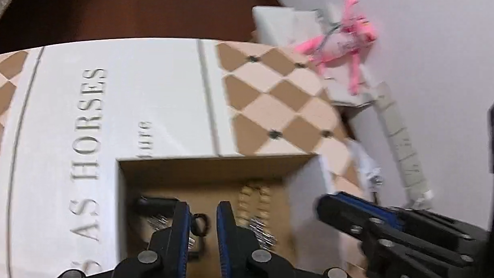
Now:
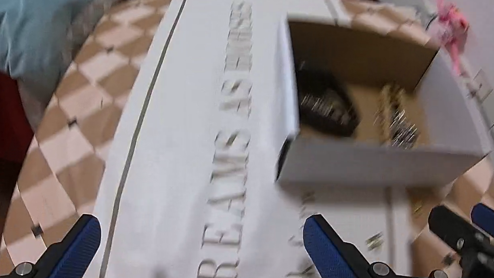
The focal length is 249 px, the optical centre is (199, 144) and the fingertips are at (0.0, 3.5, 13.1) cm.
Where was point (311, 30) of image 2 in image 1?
[151, 163]
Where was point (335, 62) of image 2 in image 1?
[185, 175]
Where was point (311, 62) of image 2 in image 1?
[155, 182]
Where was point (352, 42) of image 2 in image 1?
[206, 163]
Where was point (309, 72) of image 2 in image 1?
[148, 205]
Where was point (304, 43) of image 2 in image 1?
[144, 168]
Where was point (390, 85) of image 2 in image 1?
[252, 186]
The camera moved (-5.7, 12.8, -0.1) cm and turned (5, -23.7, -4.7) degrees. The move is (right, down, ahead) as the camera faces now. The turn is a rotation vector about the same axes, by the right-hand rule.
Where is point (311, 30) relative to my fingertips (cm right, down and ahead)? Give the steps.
Match in image 1: (151, 163)
Lens distortion: too large to triangulate
Depth ≈ 18.2 cm
Right of the camera ≈ 9.6 cm
Down from the camera ≈ -9.8 cm
From the fingertips = (right, down, depth) - fingertips = (9.6, -9.8, 18.2) - (0.0, 3.5, 13.1) = (9.6, -13.3, 5.1) cm
Between the fingers? no
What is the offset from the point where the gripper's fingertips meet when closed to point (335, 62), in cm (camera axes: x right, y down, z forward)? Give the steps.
Match in image 1: (185, 175)
Lens distortion: too large to triangulate
Depth ≈ 20.4 cm
Right of the camera ≈ 13.1 cm
Down from the camera ≈ -7.9 cm
From the fingertips = (right, down, depth) - fingertips = (13.1, -7.9, 20.4) - (0.0, 3.5, 13.1) = (13.1, -11.4, 7.3) cm
Between the fingers? no
